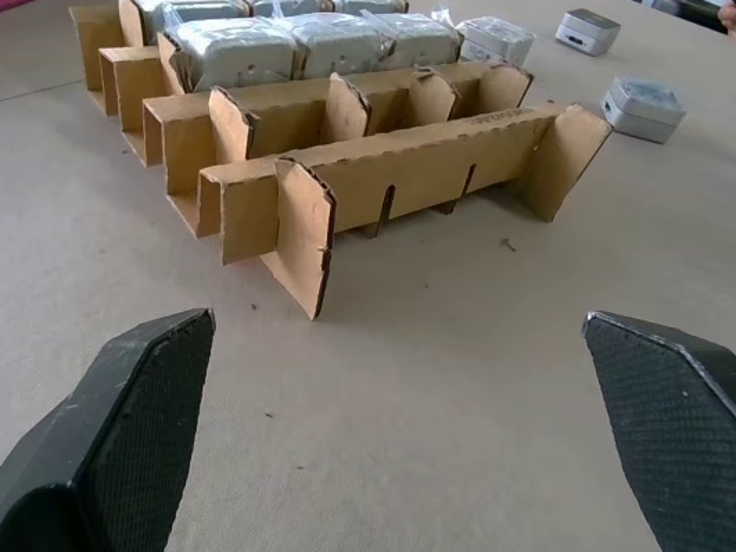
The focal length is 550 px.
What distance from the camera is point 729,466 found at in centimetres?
6.6

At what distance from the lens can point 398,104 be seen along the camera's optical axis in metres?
0.245

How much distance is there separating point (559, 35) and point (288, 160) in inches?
15.44

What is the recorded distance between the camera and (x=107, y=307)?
0.545ft

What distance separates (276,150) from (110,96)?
90 mm

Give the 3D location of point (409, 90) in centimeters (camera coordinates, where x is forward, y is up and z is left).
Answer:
(24.6, 8.2, -1.8)

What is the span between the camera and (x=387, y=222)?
0.745 ft

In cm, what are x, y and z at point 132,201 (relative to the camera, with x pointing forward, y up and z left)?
(20.9, 2.9, 9.2)

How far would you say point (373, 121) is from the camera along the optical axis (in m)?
0.240

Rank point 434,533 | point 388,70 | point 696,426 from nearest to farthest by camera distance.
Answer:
1. point 696,426
2. point 434,533
3. point 388,70

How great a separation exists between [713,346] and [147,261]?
16.5 cm

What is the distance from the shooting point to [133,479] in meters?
0.065

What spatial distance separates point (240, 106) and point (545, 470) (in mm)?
160

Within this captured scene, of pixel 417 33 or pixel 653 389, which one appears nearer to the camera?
pixel 653 389

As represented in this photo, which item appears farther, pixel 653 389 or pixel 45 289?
pixel 45 289

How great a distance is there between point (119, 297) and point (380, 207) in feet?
0.321

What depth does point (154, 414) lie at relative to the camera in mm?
71

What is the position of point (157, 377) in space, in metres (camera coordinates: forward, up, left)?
(0.073, -0.014, 0.029)

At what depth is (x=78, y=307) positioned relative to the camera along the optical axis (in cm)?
16.4

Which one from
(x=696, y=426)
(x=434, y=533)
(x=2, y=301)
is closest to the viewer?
(x=696, y=426)

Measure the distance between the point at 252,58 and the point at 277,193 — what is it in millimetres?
71

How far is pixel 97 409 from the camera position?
63 millimetres

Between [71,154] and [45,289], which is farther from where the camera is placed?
[71,154]
